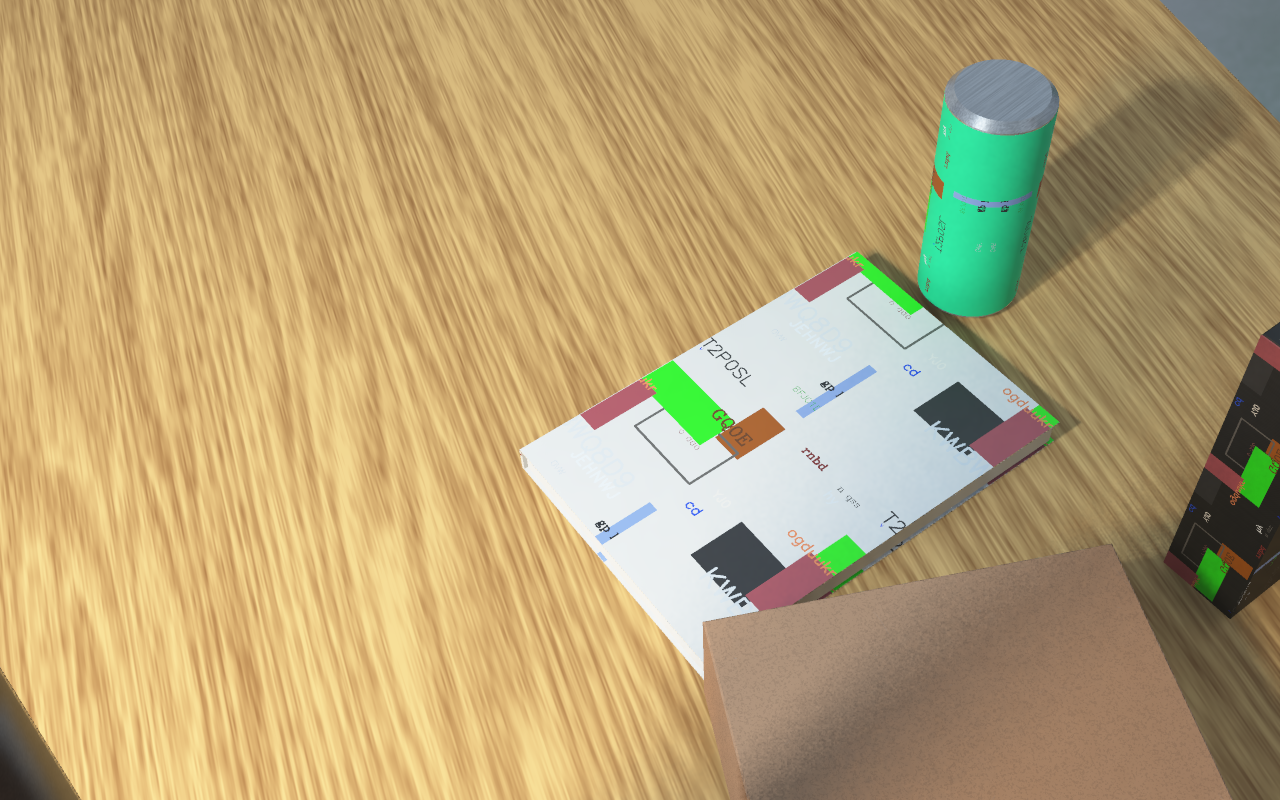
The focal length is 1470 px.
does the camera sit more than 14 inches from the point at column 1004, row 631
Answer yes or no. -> yes
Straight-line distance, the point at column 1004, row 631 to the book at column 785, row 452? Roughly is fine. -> Best guess: 6 inches.
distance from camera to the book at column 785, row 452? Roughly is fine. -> Estimated at 28 inches.
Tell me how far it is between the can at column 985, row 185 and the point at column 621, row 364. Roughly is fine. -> Somewhere around 8 inches.
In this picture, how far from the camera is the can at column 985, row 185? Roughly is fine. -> 28 inches from the camera.
